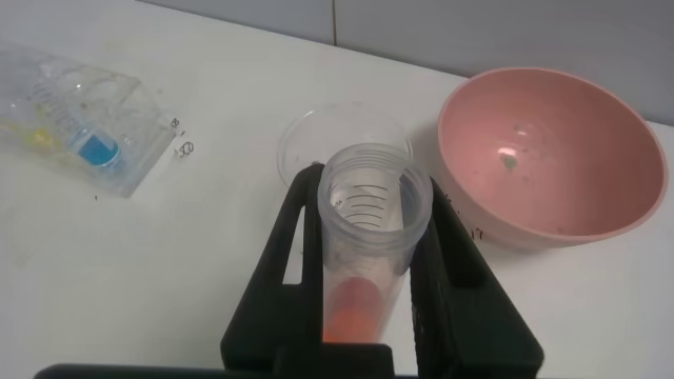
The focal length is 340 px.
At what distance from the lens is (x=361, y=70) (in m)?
0.38

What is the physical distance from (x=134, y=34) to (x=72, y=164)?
0.659 feet

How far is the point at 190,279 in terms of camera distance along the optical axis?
276 mm

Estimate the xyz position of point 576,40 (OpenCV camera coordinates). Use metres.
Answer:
(0.214, -0.135, 0.299)

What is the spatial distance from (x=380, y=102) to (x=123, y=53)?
32.2 cm

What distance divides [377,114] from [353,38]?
10.4 cm

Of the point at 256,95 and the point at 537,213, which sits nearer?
the point at 537,213

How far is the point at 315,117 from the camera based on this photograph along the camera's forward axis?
353 mm

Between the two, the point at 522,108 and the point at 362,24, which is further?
the point at 362,24

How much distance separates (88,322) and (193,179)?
0.14 m

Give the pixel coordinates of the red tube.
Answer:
(371, 226)

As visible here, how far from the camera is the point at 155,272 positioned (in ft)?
0.92

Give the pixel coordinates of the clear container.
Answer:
(339, 137)

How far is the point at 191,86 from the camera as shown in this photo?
383 mm

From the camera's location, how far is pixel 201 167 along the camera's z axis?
0.33m

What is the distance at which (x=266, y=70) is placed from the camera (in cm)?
39.1

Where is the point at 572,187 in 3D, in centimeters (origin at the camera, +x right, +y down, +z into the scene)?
(19.7, -0.4, 28.1)

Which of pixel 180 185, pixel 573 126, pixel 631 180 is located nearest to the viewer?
pixel 631 180

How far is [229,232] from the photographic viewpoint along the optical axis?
0.29m
